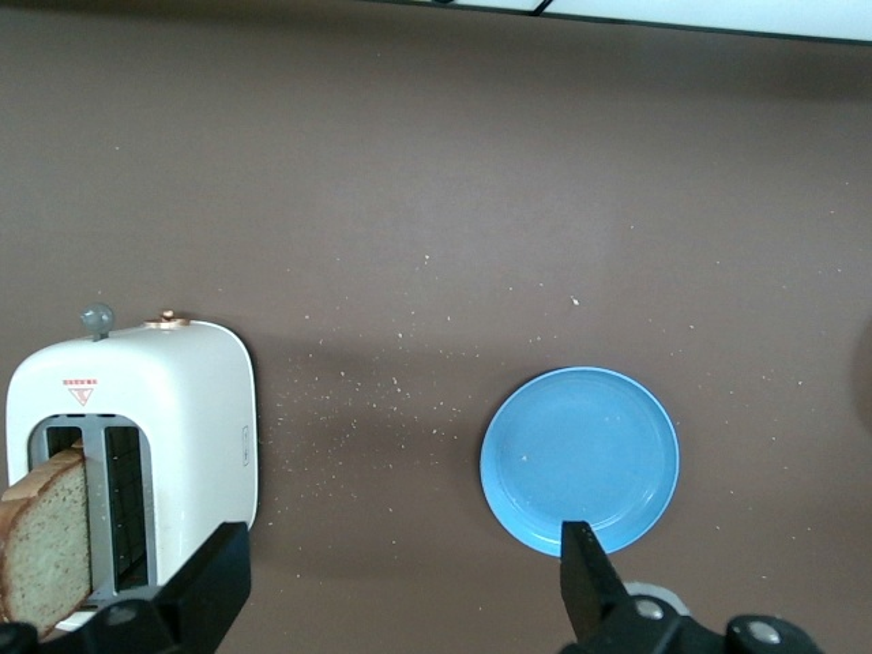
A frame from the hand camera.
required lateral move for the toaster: left
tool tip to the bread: 12.2 inches
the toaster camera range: 14.7 inches
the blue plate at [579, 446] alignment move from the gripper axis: right by 6.0 inches and down by 3.4 inches
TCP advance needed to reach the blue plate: 14.6 inches
